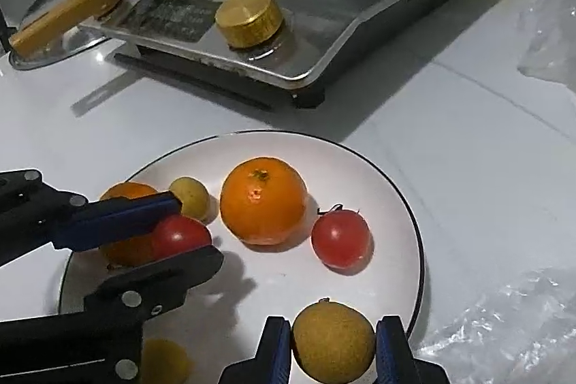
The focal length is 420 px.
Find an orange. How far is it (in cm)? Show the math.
Position in the image: (263, 195)
Edge pixels: (263, 157), (263, 245)
Size in pixels = 245 - 157 = 88 px
Real size ≈ 4.2 cm
Distance = focal length × real size / size in pixels = 420 × 4.2 / 88 = 20.0 cm
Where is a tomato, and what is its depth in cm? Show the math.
Position in the image: (339, 235)
Edge pixels: (327, 212), (355, 265)
Size in pixels = √((355 - 327)² + (265 - 212)²) = 60 px
Real size ≈ 2.8 cm
Distance = focal length × real size / size in pixels = 420 × 2.8 / 60 = 19.6 cm
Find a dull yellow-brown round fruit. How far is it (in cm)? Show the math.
Position in the image: (331, 336)
Edge pixels: (316, 380), (348, 307)
Size in pixels = √((348 - 316)² + (380 - 307)²) = 80 px
Real size ≈ 2.3 cm
Distance = focal length × real size / size in pixels = 420 × 2.3 / 80 = 12.1 cm
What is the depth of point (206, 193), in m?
0.223
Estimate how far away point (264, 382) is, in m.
0.089
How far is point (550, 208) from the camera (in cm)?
22.8
